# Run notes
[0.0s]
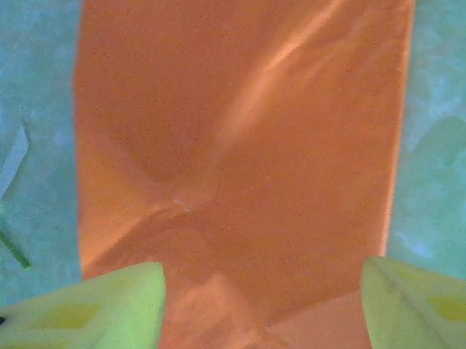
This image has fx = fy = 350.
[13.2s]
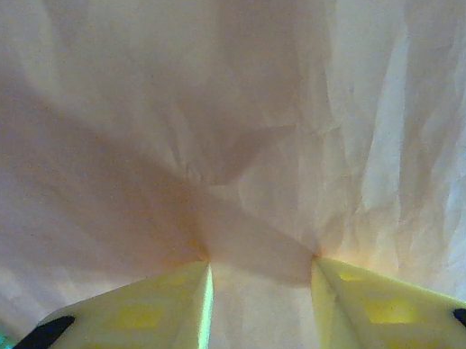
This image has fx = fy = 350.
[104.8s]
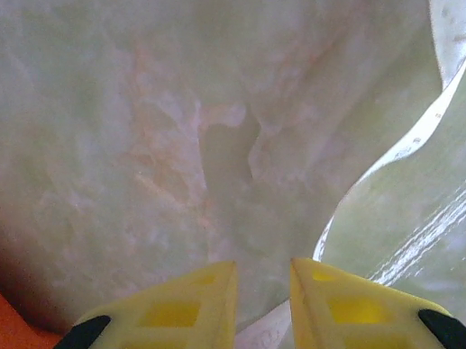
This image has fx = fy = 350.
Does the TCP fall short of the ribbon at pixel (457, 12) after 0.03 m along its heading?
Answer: Yep
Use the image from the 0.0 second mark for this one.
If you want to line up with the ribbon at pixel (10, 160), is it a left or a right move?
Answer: left
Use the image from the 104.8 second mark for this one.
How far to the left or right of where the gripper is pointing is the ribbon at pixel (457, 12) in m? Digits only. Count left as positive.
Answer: -0.07
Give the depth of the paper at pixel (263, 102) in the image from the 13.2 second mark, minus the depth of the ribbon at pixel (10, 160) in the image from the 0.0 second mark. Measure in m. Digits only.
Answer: -0.33
